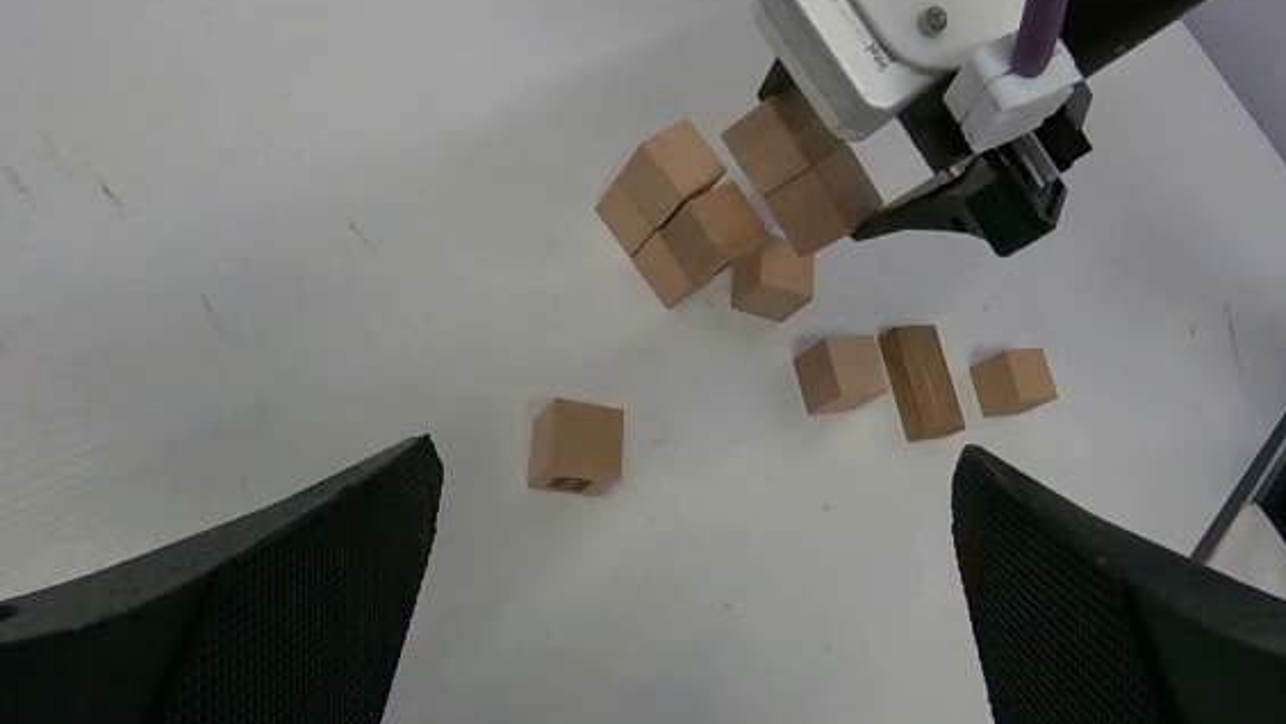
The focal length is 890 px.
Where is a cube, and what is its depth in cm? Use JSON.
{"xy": [574, 433], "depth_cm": 35.1}
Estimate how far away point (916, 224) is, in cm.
30.8
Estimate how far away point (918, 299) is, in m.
0.506
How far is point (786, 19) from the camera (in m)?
0.186
